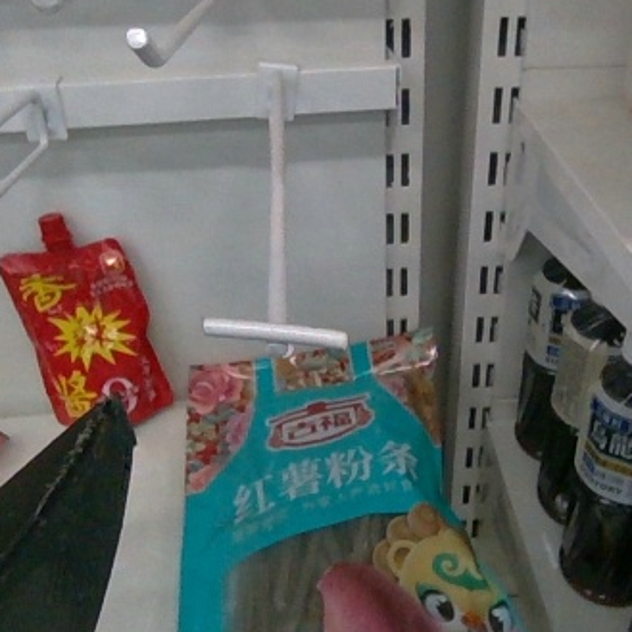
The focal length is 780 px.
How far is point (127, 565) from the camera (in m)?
0.492
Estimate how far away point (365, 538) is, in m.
0.447
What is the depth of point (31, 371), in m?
0.599
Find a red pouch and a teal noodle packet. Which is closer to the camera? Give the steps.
Red pouch: at (85, 321), depth ≈ 56.7 cm
Teal noodle packet: at (317, 550), depth ≈ 44.6 cm
Depths: 44.6 < 56.7
Closer to the camera: teal noodle packet
